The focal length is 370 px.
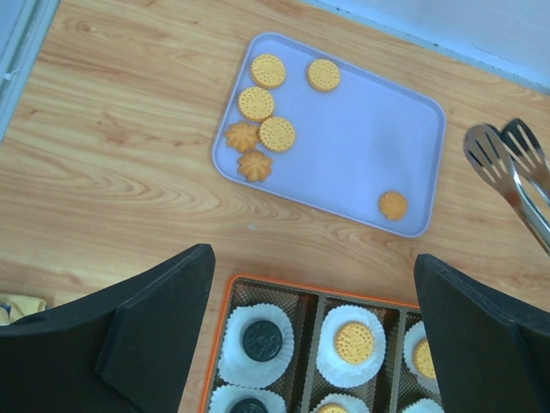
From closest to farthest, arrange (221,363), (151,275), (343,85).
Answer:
(151,275) → (221,363) → (343,85)

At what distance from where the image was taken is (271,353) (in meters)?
0.425

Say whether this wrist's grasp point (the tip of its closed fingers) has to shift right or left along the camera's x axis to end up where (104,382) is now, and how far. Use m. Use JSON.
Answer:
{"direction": "left", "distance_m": 0.050}

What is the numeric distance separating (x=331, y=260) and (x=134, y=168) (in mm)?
264

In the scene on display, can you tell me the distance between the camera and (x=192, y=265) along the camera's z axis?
128 millimetres

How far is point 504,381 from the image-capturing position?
0.073 metres

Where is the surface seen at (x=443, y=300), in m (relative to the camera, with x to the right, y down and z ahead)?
(0.052, 0.029, 0.110)

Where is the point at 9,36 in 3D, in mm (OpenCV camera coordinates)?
(-328, -212, 499)

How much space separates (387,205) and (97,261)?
1.180 ft

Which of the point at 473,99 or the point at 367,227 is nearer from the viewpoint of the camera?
the point at 367,227

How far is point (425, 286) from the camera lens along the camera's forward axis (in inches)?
5.04

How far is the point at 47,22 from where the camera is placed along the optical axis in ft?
1.558

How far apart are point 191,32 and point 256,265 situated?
319mm

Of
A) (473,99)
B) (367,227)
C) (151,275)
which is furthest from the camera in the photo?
(473,99)

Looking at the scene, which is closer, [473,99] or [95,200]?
[95,200]

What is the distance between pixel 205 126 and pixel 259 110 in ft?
0.233

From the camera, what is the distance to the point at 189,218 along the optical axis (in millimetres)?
455

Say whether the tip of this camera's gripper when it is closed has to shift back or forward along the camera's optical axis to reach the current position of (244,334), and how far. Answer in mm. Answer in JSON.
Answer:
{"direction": "forward", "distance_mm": 276}

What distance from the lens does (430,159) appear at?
0.531 metres

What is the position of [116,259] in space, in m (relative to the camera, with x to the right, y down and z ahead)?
(-0.175, 0.059, 0.432)

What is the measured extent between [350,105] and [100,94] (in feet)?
1.052

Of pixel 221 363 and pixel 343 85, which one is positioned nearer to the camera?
pixel 221 363

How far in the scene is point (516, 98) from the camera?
1.941ft

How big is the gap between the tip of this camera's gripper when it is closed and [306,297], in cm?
31.3

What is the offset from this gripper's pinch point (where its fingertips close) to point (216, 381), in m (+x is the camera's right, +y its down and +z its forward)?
(-0.077, 0.166, 0.251)

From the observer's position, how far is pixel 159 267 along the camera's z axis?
12.0 centimetres

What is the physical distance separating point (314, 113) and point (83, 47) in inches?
11.59
